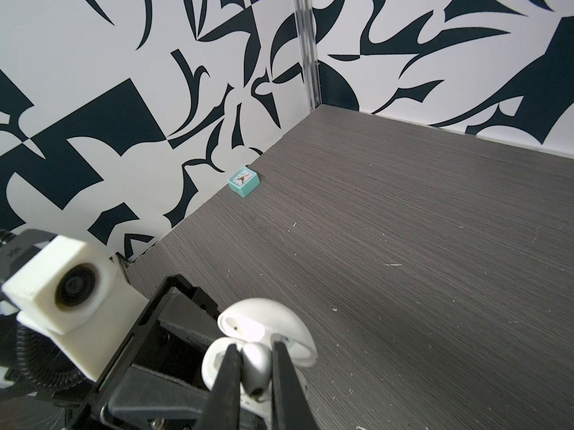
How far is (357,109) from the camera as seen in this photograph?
74.4 cm

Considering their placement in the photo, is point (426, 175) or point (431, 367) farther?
point (426, 175)

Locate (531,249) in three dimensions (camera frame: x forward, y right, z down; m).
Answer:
(0.385, 0.336, 0.045)

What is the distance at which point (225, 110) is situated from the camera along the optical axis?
0.625 metres

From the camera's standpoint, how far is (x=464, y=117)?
57.5 centimetres

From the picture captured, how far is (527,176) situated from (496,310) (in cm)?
24.7

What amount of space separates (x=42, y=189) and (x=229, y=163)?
1.404ft

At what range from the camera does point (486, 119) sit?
551mm

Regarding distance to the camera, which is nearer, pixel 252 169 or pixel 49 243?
pixel 49 243

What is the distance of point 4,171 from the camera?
0.365 metres

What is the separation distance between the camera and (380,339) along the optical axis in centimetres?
34.5

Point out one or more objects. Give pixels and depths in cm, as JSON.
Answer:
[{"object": "small teal clock", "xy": [243, 181], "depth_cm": 58.7}, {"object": "white earbud", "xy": [254, 363], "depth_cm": 8.4}]

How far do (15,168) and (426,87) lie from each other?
844 millimetres

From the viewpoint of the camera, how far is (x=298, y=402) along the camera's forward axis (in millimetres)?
64

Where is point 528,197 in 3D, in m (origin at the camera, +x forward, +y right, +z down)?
(0.437, 0.377, -0.025)

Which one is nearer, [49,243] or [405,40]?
[49,243]

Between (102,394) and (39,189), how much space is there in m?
0.500

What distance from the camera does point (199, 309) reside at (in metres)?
0.144
